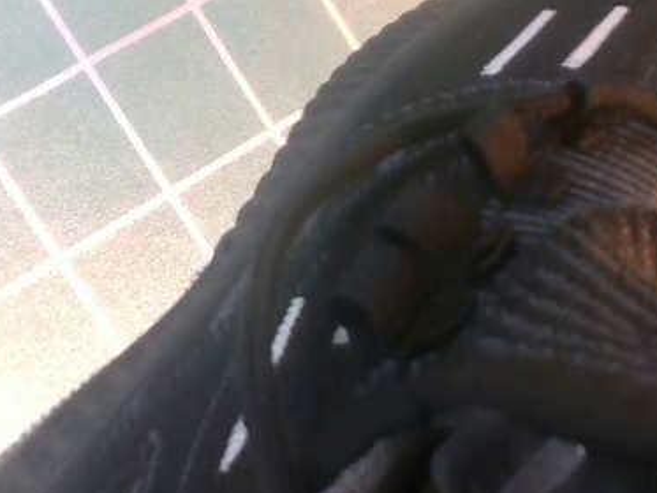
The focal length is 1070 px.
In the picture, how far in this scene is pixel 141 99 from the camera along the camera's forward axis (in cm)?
35.2

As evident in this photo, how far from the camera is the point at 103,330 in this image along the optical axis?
1.121ft

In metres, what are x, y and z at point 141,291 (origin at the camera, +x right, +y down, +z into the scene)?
(-0.060, 0.014, 0.345)

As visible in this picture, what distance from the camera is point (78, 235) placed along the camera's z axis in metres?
0.343

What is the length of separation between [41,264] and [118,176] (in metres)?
0.037

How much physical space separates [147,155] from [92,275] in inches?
1.68

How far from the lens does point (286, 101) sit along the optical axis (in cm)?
36.1

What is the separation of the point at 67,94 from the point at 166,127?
0.106 ft

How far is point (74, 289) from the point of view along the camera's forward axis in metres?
0.341

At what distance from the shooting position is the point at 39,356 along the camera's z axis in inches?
13.27

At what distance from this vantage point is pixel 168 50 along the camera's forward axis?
355 mm

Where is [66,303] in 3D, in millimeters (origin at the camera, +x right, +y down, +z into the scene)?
(-83, 18, 340)

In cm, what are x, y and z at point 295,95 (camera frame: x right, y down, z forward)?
(-1.1, -5.1, 36.2)

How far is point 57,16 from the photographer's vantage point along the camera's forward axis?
34.9 cm

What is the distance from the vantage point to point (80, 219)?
34.4 centimetres

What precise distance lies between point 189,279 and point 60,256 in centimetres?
4.1
